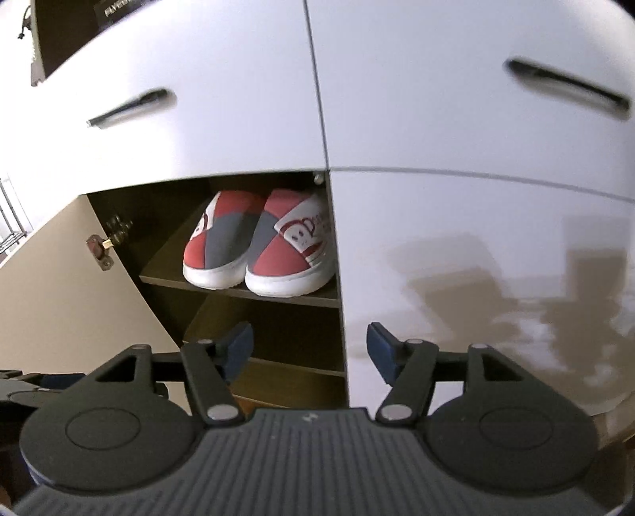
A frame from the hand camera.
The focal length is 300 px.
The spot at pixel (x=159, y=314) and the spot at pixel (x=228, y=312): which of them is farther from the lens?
spot at pixel (x=228, y=312)
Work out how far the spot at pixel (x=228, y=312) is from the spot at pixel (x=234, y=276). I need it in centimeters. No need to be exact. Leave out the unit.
31
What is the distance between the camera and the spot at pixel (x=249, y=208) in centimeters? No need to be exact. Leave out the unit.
38
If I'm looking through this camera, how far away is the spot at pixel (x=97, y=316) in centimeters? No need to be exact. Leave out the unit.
34
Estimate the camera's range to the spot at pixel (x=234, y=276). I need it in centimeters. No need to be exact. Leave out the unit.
35
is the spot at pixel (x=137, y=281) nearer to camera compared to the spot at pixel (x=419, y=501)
no
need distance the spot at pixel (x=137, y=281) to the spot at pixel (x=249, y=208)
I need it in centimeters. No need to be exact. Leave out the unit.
23
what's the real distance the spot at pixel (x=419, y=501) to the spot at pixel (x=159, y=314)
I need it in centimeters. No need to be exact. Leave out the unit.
53
